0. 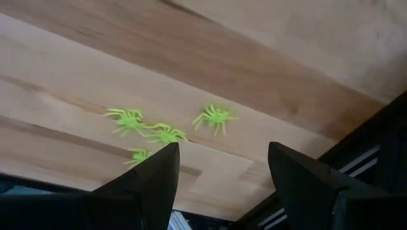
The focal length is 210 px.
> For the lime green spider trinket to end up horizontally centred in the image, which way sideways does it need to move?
Right.
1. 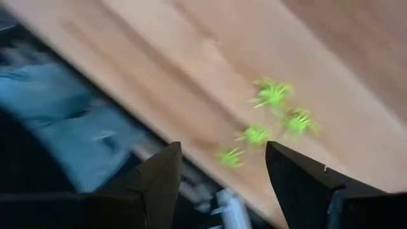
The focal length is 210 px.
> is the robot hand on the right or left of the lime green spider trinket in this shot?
Left.
